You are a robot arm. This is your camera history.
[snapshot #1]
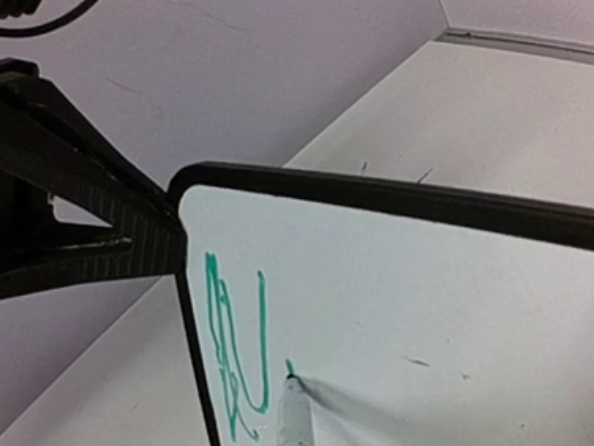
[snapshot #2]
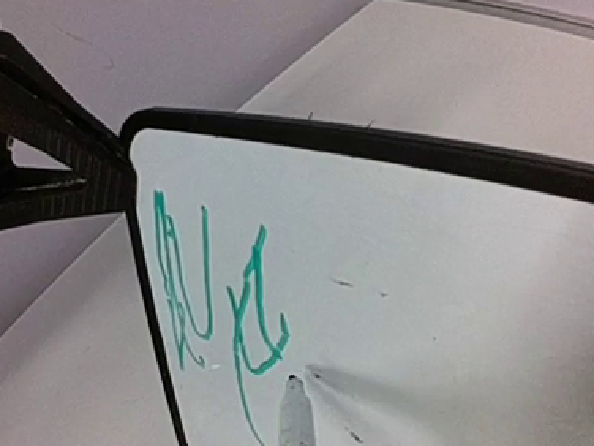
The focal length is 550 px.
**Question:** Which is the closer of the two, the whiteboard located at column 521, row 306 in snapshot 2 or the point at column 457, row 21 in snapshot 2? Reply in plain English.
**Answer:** The whiteboard located at column 521, row 306 in snapshot 2 is closer.

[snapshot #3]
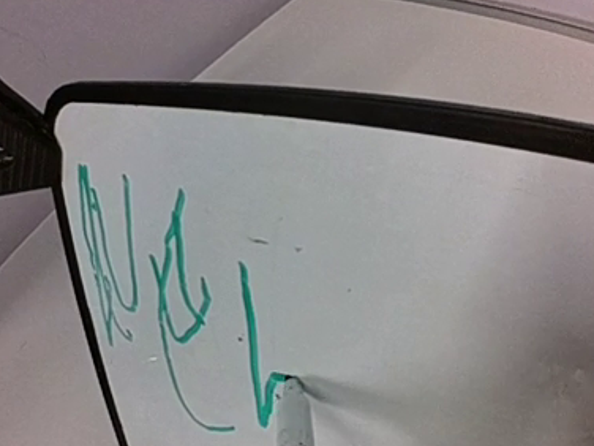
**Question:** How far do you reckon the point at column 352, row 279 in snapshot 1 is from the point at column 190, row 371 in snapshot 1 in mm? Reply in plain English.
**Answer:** About 304 millimeters apart.

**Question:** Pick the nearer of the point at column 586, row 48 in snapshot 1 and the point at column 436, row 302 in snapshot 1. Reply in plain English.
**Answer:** Should be the point at column 436, row 302 in snapshot 1.

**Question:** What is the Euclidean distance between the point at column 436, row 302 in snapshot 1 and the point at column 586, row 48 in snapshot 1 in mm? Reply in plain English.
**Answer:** 486 millimeters or so.

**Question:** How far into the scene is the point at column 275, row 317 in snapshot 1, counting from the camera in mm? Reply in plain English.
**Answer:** Looks like 138 millimeters.

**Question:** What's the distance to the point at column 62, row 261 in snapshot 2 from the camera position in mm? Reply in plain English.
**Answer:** The depth is 504 millimeters.

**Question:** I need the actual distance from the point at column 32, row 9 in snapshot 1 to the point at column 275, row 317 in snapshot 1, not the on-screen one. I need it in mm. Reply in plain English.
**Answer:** ~118 millimeters

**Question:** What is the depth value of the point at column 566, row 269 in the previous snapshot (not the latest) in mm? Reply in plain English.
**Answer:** 85 millimeters from the camera.

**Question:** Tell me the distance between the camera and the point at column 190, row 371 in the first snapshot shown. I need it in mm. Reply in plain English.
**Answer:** The camera is 389 millimeters from the point at column 190, row 371 in the first snapshot shown.

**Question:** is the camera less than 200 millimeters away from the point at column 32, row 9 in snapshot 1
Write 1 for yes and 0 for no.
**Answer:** 1

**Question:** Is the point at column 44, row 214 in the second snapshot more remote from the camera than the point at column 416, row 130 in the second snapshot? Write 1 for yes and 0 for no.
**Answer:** 0

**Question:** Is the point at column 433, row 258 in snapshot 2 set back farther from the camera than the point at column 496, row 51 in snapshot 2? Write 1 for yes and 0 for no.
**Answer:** 0

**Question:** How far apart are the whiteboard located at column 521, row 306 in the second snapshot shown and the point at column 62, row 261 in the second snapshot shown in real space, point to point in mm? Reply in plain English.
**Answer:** I'd say 493 millimeters.

